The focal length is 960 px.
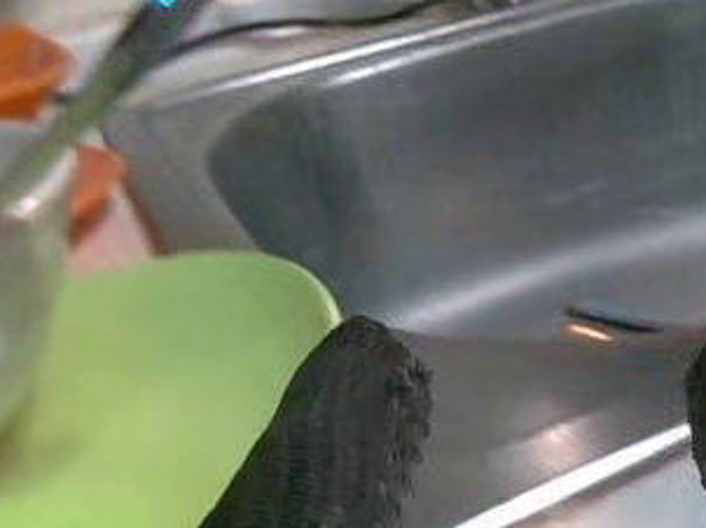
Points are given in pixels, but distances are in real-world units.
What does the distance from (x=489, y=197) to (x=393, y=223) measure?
6.7cm

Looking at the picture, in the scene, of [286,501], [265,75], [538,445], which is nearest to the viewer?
[286,501]

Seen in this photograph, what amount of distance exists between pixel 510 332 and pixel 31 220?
0.444 meters

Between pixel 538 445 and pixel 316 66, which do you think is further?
pixel 316 66

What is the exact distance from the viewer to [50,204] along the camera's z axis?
18.0 cm

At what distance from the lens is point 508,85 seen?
58.5 cm

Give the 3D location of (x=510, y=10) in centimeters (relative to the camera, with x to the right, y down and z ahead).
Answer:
(10.0, -15.9, 59.3)

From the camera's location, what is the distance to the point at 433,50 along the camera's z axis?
567 mm

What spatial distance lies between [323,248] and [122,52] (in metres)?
0.400

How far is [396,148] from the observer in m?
0.570

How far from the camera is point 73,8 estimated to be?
599mm

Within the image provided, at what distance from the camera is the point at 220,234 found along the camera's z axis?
1.187 feet

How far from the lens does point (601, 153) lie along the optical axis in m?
0.620

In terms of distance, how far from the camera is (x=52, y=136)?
17.3 centimetres

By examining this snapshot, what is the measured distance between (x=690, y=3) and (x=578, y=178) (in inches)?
5.37

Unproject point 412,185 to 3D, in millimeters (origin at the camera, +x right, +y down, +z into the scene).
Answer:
(38, -47, 581)

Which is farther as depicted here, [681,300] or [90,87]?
[681,300]

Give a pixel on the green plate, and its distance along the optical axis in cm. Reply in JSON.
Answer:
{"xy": [78, 522], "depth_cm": 19.1}
